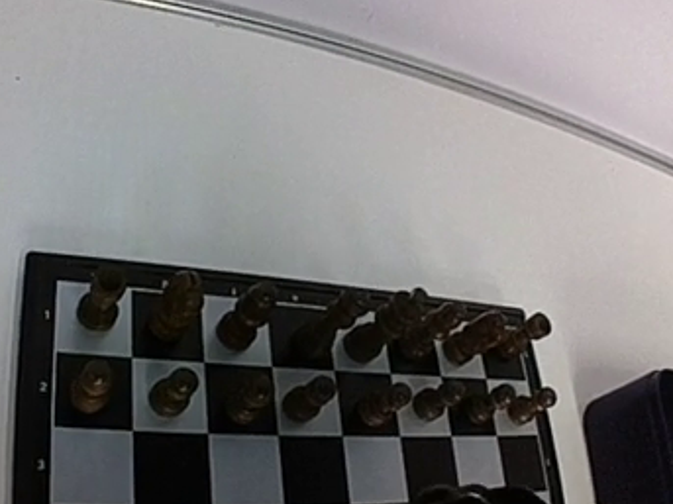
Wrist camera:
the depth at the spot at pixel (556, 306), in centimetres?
The spot at pixel (556, 306) sits about 43.8 cm away.
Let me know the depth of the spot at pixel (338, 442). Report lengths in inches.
The depth is 11.4 in.
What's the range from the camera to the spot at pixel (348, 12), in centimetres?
Roughly 49.4 cm from the viewpoint.
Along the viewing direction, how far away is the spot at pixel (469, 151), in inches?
It's about 18.8 in away.
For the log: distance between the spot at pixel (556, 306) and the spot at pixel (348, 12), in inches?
That's roughly 10.3 in.
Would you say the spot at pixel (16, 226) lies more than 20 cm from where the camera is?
Yes
